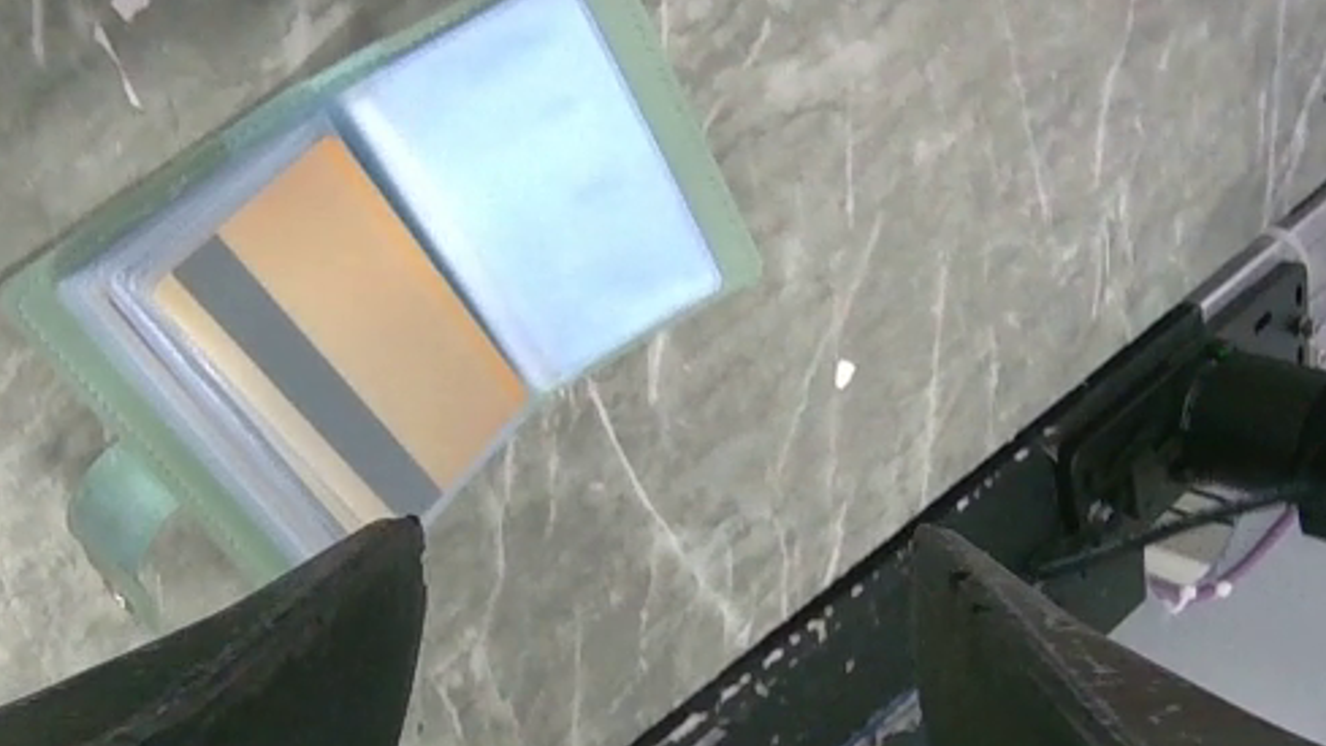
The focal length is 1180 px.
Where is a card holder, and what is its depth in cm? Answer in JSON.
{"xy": [530, 158], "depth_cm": 28.6}
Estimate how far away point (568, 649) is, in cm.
35.8
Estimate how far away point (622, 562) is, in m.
0.36
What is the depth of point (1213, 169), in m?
0.53
